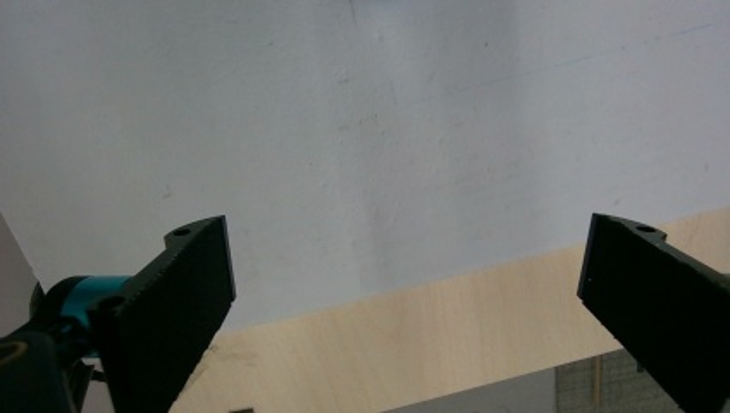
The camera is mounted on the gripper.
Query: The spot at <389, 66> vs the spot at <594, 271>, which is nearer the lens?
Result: The spot at <594, 271>.
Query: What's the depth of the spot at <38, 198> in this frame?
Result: 22.8 centimeters.
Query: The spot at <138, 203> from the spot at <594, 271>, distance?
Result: 24.4 centimeters.
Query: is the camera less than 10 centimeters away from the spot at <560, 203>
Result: No.
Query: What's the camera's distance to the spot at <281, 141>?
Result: 23.0 centimeters.
